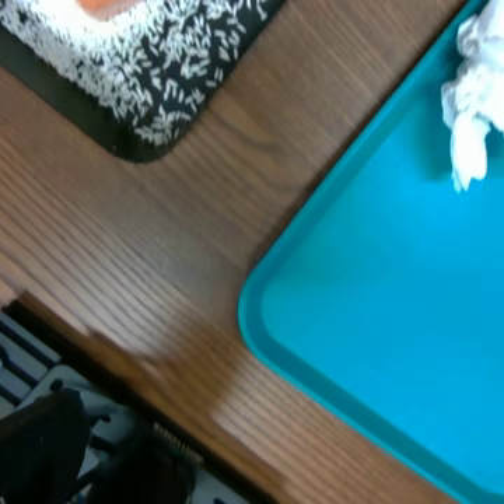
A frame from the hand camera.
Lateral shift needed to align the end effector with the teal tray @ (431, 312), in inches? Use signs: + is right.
3.6
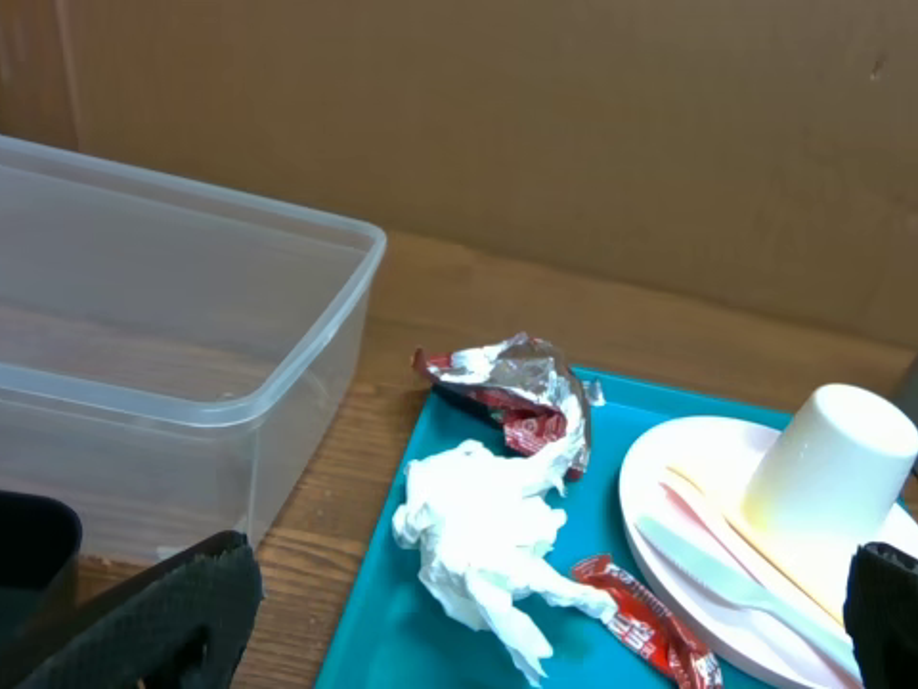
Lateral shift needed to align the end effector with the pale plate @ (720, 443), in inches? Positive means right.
4.1
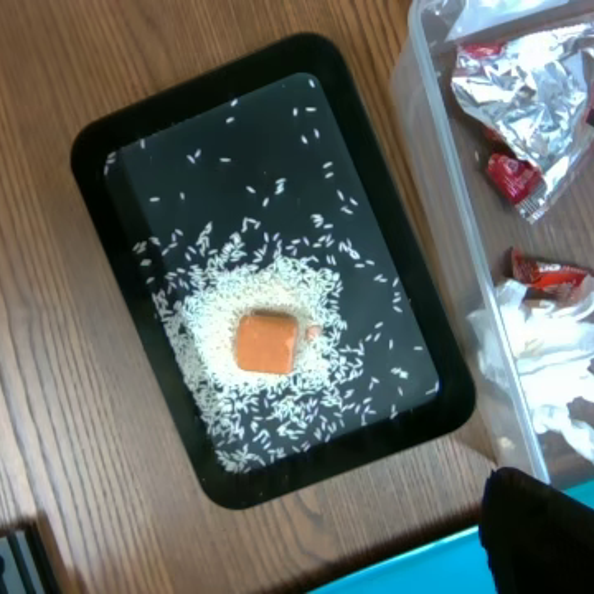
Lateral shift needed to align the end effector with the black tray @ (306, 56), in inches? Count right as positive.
2.1
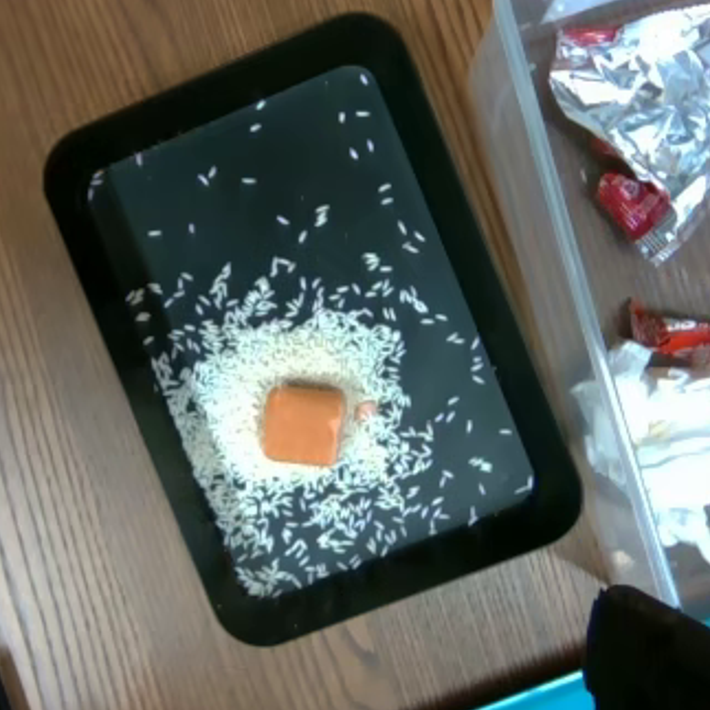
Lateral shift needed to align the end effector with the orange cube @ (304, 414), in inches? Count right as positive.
1.1
